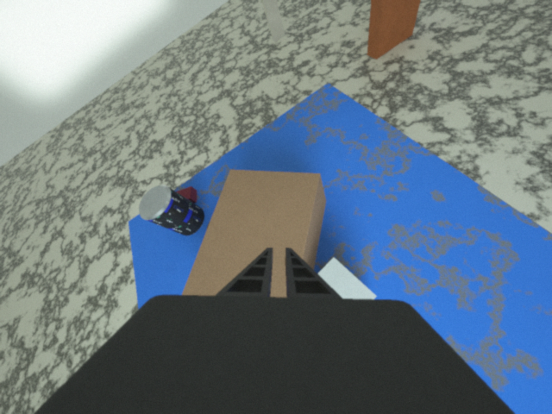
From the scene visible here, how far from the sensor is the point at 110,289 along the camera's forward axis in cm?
161.0

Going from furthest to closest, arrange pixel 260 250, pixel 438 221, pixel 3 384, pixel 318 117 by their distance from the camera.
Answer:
pixel 3 384, pixel 318 117, pixel 438 221, pixel 260 250

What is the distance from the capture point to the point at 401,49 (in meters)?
1.684

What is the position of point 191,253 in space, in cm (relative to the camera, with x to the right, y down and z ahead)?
(-18.3, 10.0, 43.5)

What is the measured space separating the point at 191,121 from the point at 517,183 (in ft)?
8.691

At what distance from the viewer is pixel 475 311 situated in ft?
0.847

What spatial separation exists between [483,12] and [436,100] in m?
0.962

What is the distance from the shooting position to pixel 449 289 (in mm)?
275

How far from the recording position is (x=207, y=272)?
29.3 cm

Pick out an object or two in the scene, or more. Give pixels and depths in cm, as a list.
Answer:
- can [171,210]: 37.5 cm
- block [344,281]: 25.1 cm
- box [258,226]: 29.8 cm

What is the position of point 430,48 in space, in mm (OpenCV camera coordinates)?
(1229, -1256, 1589)

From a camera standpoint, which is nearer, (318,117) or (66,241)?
(318,117)

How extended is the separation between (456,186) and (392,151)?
0.117 metres

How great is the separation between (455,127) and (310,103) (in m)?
1.316

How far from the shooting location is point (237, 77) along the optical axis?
2314mm

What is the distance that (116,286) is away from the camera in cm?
160.4

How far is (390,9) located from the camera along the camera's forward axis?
1.452m

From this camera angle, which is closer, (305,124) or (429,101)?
(305,124)
